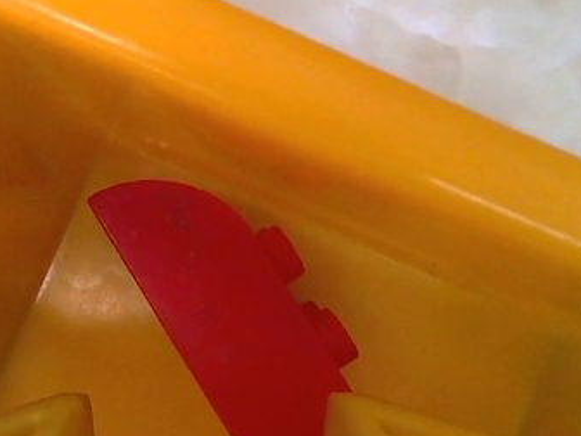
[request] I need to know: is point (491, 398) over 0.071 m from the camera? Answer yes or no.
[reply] Yes
